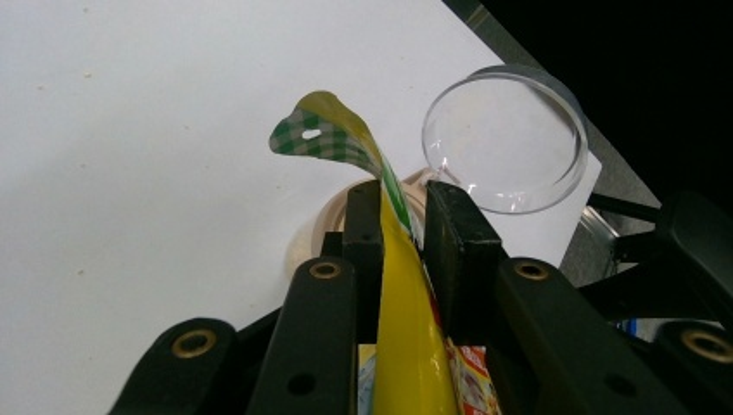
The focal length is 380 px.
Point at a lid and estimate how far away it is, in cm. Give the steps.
Position in the image: (502, 137)
Edge pixels: (446, 90), (577, 186)
Size in pixels = sqrt((577 - 446)^2 + (186 - 90)^2) = 162 px
Physical size: about 7.7 cm
Depth = focal length * physical size / size in pixels = 380 * 7.7 / 162 = 18.1 cm
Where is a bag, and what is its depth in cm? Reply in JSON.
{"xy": [407, 329], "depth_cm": 8.0}
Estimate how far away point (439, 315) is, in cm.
8.7
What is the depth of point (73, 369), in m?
0.21
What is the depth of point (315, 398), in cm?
4.8
